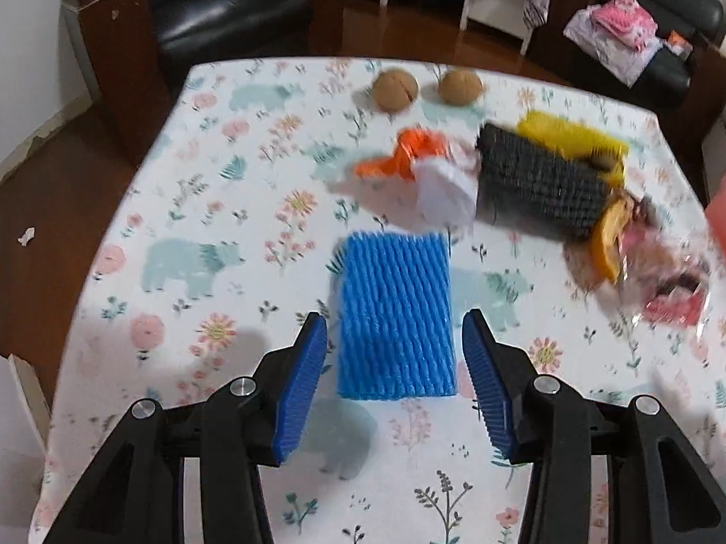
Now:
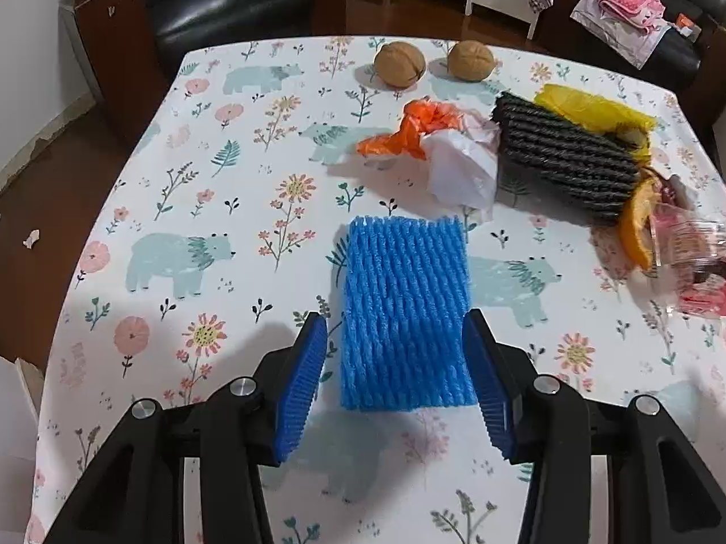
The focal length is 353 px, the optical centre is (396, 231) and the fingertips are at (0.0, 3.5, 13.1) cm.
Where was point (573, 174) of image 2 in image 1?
[547, 196]
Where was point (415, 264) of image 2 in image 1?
[403, 273]
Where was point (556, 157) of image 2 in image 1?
[532, 180]
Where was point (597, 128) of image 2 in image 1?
[573, 153]
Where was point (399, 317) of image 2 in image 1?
[389, 319]
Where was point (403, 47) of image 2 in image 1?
[398, 73]
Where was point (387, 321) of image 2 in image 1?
[378, 323]
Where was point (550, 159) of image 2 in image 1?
[526, 183]
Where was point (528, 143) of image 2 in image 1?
[506, 168]
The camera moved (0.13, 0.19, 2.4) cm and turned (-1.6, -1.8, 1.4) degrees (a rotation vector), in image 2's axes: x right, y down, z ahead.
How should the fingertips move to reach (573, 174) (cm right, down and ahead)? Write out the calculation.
In image 1: (547, 196)
Lens distortion: too large to triangulate
Estimated depth: about 16.8 cm
Right of the camera: about 9.3 cm
Down from the camera: about -3.0 cm
From the fingertips = (right, down, depth) - fingertips = (9.3, -3.0, 16.8) - (0.0, 3.5, 13.1) = (9.3, -6.5, 3.7) cm
If I closed now, would that point be between the fingertips? no
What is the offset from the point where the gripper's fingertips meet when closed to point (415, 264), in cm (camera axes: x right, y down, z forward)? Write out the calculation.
In image 1: (403, 273)
Lens distortion: small
With the camera's turn undone = (403, 273) rotated by (1.6, 1.8, -1.4) degrees = (415, 263)
Shift in y = 263 - 264 = -1 px, too small to triangulate
Estimated depth: about 15.6 cm
Right of the camera = (x - centre x) * depth / focal length = (415 - 396) * 15.6 / 353 = 0.8 cm
Down from the camera = (y - centre y) * depth / focal length = (264 - 231) * 15.6 / 353 = 1.5 cm
From the fingertips = (right, down, depth) - fingertips = (0.8, 1.5, 15.6) - (0.0, 3.5, 13.1) = (0.8, -2.0, 2.5) cm
If I closed now, would that point be between the fingertips? no
